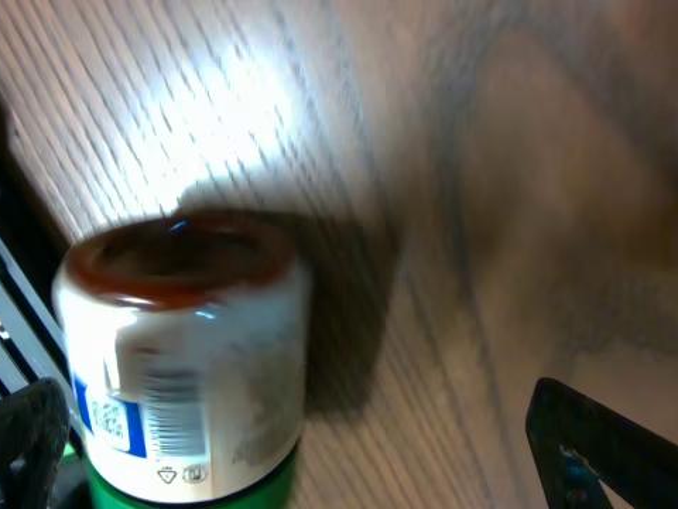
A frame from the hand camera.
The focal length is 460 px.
ok so point <105, 414> and point <218, 57>, which one is further away from the camera in this shot -> point <218, 57>
Identify the one closer to the camera: point <341, 443> or point <647, 267>. -> point <647, 267>
What's the camera's distance to point <103, 143> (mm)? Just the number. -> 152
Find the depth of point <58, 235>. Answer in mm. Just the number. -> 168
Let me check the distance from point <105, 414> to point <341, 443>. Answer in mm. Just the number. -> 97
Looking at this photo, what's the depth of point <483, 68> (mm)? Just the number. -> 127
Can you estimate how far point <647, 267> is from point <483, 68> (mm)? Just the number. -> 73
